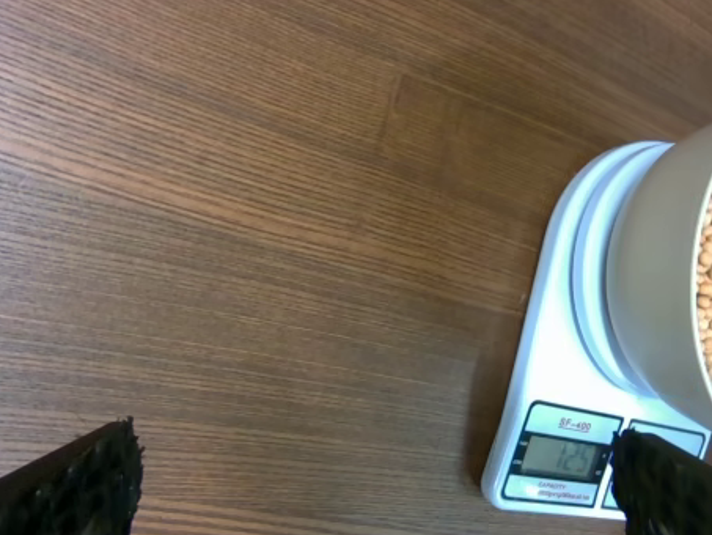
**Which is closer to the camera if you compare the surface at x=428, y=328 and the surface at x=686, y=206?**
Closer: the surface at x=686, y=206

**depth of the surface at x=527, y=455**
Close to 25.6 cm.

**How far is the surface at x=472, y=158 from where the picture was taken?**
About 26.4 cm from the camera.

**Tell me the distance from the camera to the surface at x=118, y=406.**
Approximately 21.4 cm.

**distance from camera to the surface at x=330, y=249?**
Around 24.1 cm.

